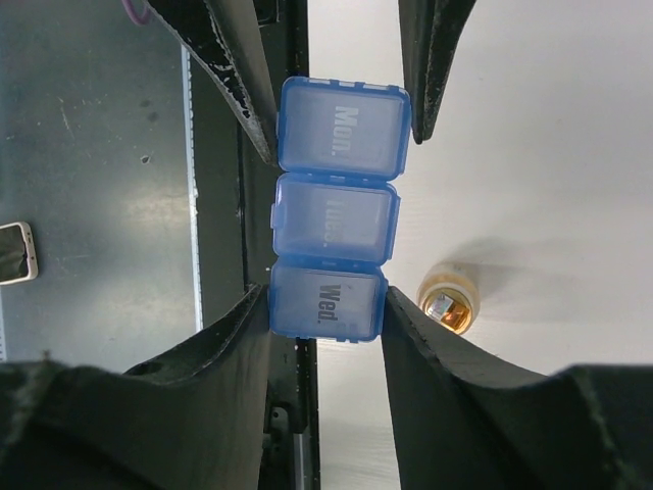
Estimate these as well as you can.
> Grasp planning: width of the pill box near (334,218)?
The pill box near (334,218): about 2.6 cm.
> The bottle near (447,293) or the lid near (341,128), farther from camera?
The bottle is the more distant one.
> What is the maximum extent of the pill box near (334,218)?
It's about 4.3 cm long.
